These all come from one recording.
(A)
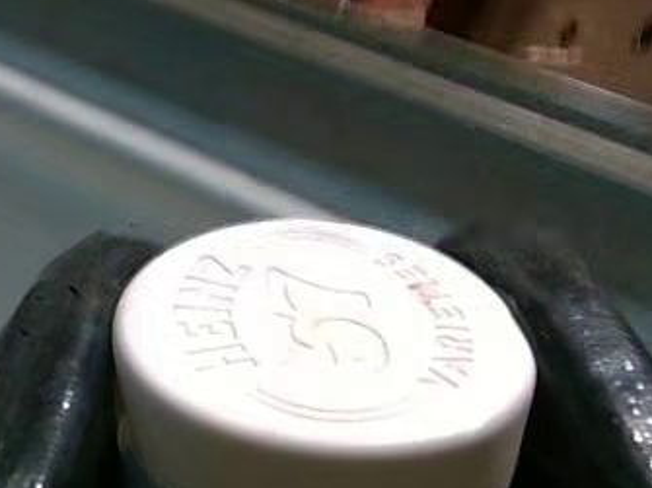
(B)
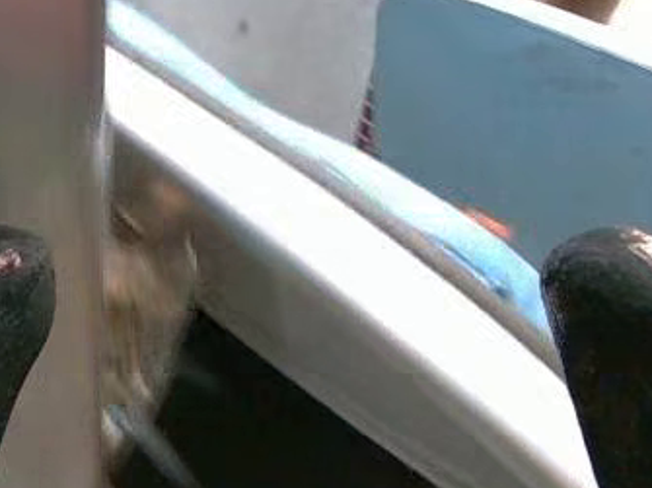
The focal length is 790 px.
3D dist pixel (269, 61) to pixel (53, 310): 29.5 in
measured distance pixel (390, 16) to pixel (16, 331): 22.0 in
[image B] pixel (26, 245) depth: 3.5 in
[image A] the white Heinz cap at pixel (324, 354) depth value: 2.6 in
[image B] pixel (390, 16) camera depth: 23.8 in
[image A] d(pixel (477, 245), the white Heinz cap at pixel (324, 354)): 1.1 in
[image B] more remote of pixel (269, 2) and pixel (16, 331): pixel (269, 2)
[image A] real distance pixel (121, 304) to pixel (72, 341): 0.2 in
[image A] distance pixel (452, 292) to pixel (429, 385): 0.5 in
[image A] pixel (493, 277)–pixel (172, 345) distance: 1.3 in
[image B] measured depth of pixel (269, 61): 32.1 in
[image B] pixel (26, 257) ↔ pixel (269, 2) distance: 28.9 in
